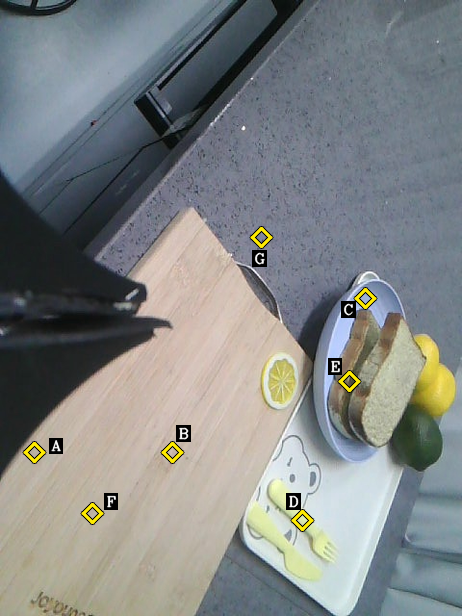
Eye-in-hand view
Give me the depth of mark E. I'd estimate 0.55 m.
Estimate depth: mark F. Its depth is about 0.35 m.
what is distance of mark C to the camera The depth is 0.60 m.
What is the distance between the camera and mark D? I'd estimate 0.53 m.
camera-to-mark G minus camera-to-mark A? It's 0.18 m deeper.
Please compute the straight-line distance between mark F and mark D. Roughly 0.27 m.
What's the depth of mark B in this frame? I'd estimate 0.40 m.
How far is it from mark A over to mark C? Close to 0.42 m.
